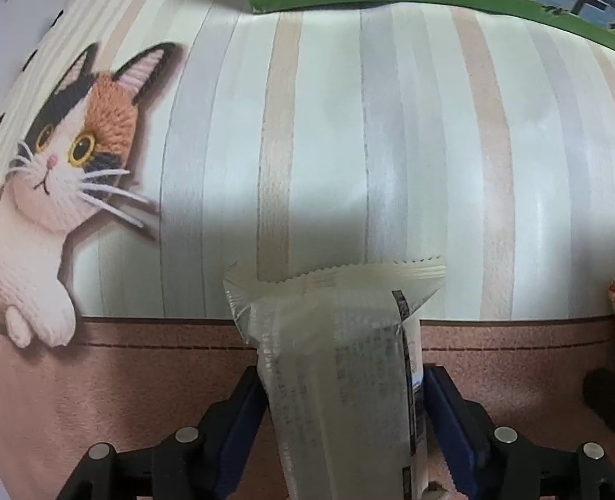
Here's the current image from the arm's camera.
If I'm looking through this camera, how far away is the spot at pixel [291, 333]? roughly 9.1 centimetres
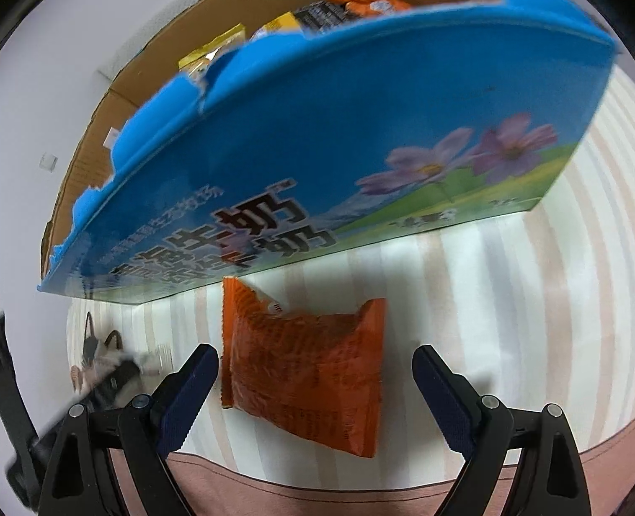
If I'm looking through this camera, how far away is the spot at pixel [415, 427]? roughly 11.4 centimetres
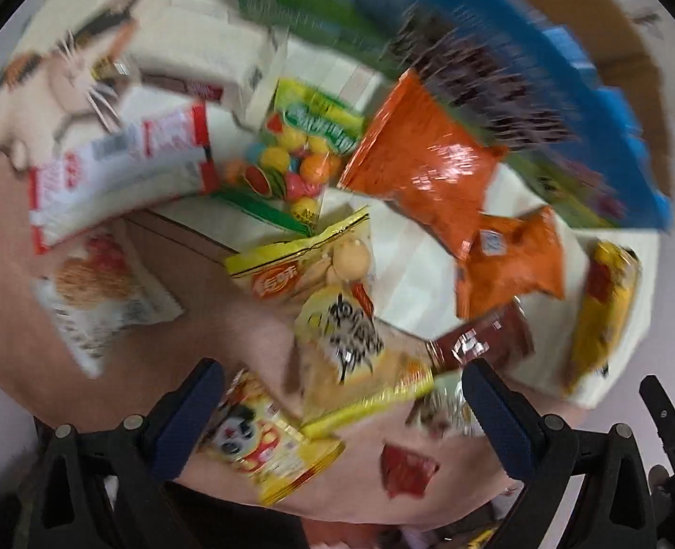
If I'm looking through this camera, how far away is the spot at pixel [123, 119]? roughly 13.6 centimetres
